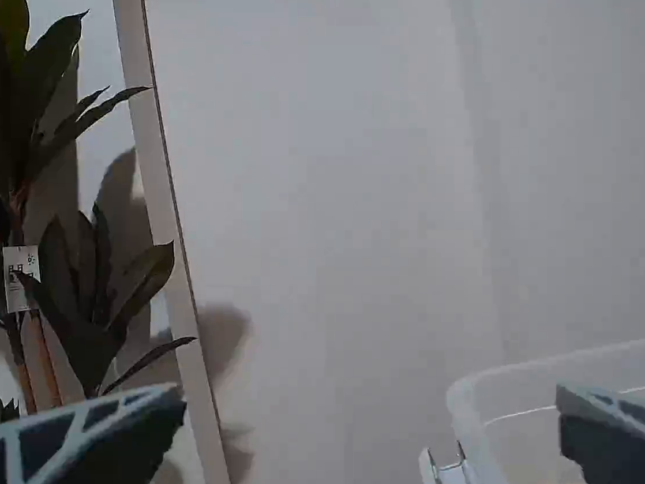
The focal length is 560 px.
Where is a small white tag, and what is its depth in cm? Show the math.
Pixel: (18, 256)
Endpoints: (20, 246), (24, 311)
Apparent size = sqrt((24 - 20)**2 + (311 - 246)**2) = 65 px
Real size ~ 12.6 cm
Distance from the camera = focal length * real size / apparent size = 560 * 12.6 / 65 = 108.6 cm
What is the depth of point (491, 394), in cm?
33.8
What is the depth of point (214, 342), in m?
1.48
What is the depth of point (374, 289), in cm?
147.9
